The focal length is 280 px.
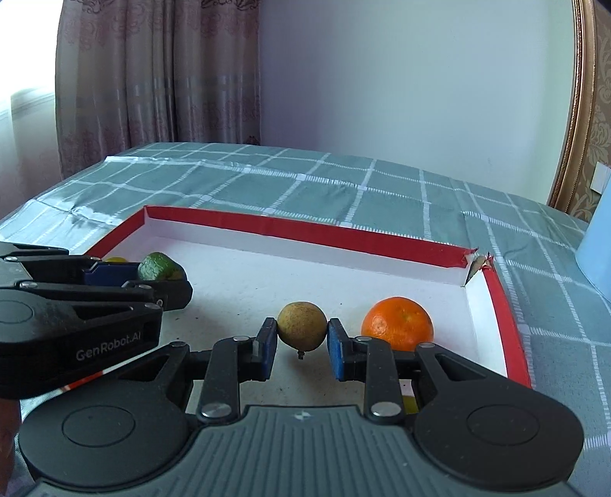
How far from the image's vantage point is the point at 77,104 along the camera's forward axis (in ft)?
1.924

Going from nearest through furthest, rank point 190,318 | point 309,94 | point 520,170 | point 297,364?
point 297,364 → point 190,318 → point 520,170 → point 309,94

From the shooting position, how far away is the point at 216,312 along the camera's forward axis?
19.2 centimetres

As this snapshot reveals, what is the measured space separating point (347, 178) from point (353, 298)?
0.259 m

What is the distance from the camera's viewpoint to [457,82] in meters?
0.732

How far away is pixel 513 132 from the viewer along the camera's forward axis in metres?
0.694

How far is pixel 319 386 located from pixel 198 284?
122 millimetres

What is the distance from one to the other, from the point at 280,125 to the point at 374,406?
4.212 ft

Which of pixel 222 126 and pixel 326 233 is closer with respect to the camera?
pixel 326 233

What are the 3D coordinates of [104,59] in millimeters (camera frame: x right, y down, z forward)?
(-632, -603, 597)

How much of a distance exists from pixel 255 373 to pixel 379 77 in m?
1.054

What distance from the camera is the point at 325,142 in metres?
1.122

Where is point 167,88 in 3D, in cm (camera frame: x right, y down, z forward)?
(-47.5, -55.7, 80.9)

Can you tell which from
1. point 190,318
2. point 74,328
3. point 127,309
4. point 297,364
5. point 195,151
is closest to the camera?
point 74,328

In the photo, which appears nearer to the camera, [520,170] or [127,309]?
[127,309]

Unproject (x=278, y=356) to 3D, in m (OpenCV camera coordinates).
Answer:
(-0.016, 0.065, 0.166)

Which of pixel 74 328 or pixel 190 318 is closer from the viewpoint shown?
pixel 74 328

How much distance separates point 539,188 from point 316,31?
985 mm

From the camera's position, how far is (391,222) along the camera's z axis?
31.7cm

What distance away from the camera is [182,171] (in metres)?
0.434

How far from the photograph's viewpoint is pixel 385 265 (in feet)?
0.756

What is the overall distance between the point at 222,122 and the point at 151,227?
100.9cm

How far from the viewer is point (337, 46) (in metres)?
0.890
